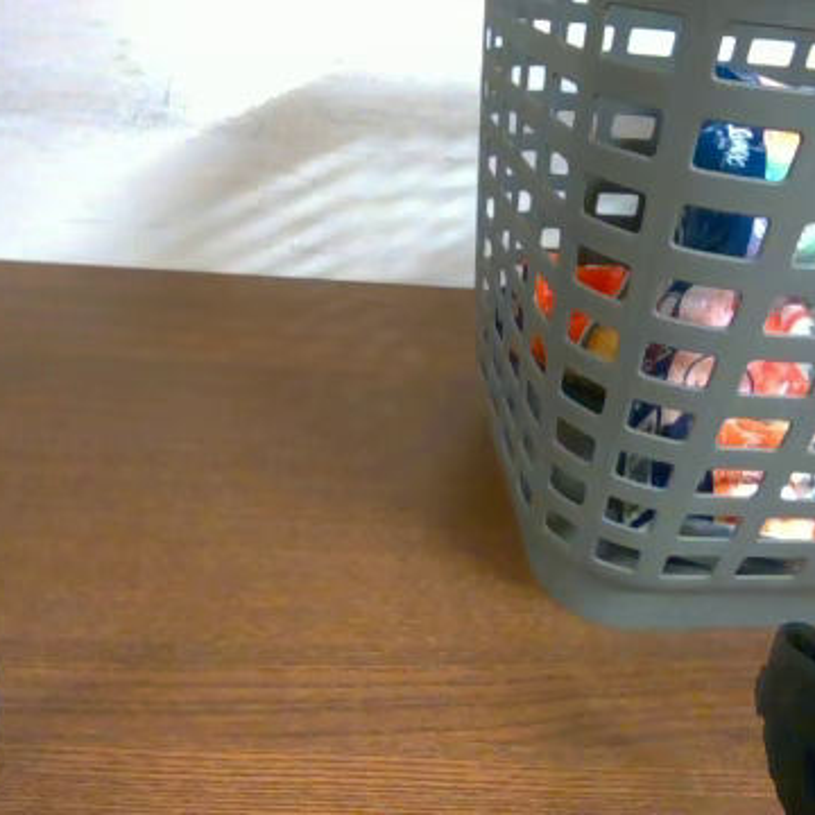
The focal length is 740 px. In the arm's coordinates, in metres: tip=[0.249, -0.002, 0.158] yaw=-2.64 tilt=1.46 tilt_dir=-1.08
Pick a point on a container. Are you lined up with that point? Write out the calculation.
Container: at (551, 521)
Spot straight below the gripper: below the picture
Gap right in the picture ≈ 0.075 m
Gap up in the picture ≈ 0.178 m
Picture right, in the arm's axes = (cos(yaw), sin(yaw)) = (cos(-2.64), sin(-2.64)) = (-0.877, -0.481)
Picture up, in the arm's axes = (-sin(yaw), cos(yaw)) = (0.481, -0.877)
Move = gap right × picture right + gap up × picture up = 0.075 × (-0.877, -0.481) + 0.178 × (0.481, -0.877) = (0.020, -0.192) m
New position = tip + move = (0.249, -0.002) + (0.020, -0.192) = (0.269, -0.194) m
Distance to move = √(0.020² + (-0.192)²) = 0.193 m
Lined up (within 0.02 m)? 0.193 ≥ 0.02, so no
